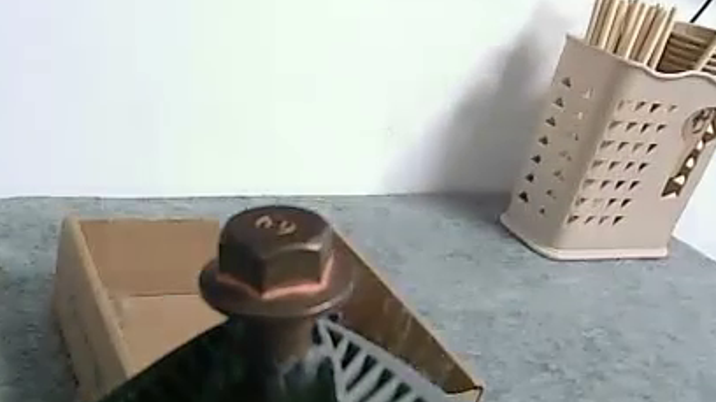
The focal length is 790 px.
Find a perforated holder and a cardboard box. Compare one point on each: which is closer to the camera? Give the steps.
Perforated holder: pixel (629, 134), depth: about 57.5 cm
Cardboard box: pixel (130, 302), depth: about 42.3 cm
Depths: 42.3 < 57.5
Closer to the camera: cardboard box
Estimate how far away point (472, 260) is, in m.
0.578
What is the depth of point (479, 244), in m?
0.607
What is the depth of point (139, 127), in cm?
51.6
